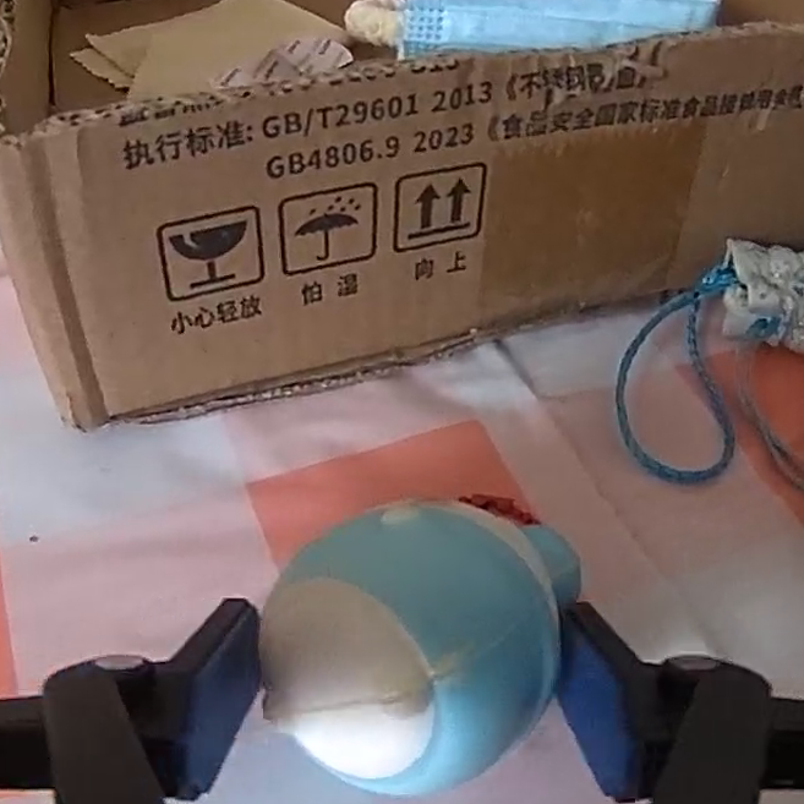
What gripper opening do I need for the blue-and-white plush toy?
Roughly 1.7 inches

How far is the blue-and-white plush toy from me, looking through this camera?
Roughly 4.7 inches

